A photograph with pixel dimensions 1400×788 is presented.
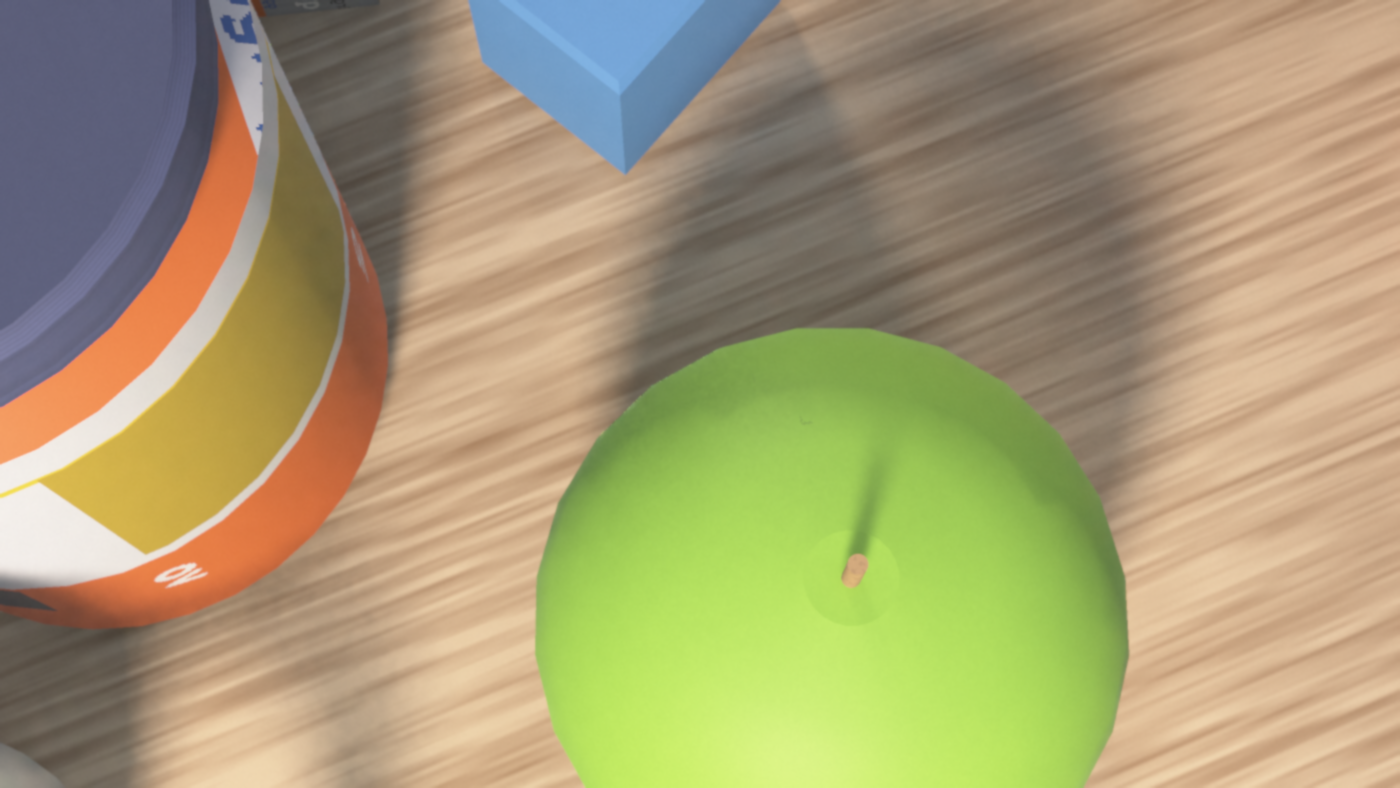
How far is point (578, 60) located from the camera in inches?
12.47

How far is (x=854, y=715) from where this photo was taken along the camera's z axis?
25.5cm

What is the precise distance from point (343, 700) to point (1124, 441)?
0.13m

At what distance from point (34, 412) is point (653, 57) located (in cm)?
12.5

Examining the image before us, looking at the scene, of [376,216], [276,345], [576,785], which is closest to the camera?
[276,345]

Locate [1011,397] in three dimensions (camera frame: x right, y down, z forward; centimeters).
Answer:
(4.2, 0.0, 28.3)

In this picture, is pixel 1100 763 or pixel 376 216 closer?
pixel 1100 763

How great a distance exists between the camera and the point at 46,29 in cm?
21.6

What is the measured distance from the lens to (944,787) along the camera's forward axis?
25.9 cm

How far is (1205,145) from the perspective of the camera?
13.92 inches

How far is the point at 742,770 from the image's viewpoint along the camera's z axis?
0.26 meters

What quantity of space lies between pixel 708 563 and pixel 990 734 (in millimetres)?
41

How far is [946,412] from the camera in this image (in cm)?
27.0

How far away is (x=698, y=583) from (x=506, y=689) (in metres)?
0.08

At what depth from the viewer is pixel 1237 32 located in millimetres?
359

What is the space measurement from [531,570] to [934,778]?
0.317ft

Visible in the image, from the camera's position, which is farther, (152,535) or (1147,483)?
(1147,483)

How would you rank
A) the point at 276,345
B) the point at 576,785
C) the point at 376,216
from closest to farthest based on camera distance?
the point at 276,345
the point at 576,785
the point at 376,216

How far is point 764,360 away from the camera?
0.912 feet

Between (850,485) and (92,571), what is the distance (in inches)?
4.10

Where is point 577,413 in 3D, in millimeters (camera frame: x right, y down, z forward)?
(-20, 3, 341)

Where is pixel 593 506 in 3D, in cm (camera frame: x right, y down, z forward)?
(-1.4, 1.5, 27.5)
